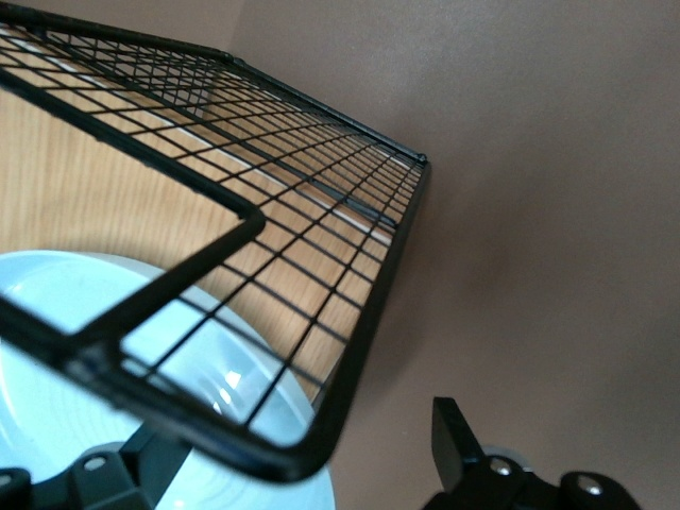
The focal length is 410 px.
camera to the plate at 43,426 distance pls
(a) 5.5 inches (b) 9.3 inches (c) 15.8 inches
(b) 9.3 inches
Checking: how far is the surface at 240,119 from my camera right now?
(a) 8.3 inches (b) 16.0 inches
(a) 8.3 inches
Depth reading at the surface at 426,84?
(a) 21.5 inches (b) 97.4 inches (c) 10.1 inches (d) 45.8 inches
(c) 10.1 inches
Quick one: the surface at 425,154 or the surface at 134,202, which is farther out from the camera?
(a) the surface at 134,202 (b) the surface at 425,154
(b) the surface at 425,154
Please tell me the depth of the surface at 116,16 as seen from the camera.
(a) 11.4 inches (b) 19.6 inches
(a) 11.4 inches
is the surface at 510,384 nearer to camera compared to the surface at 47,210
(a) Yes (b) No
(b) No
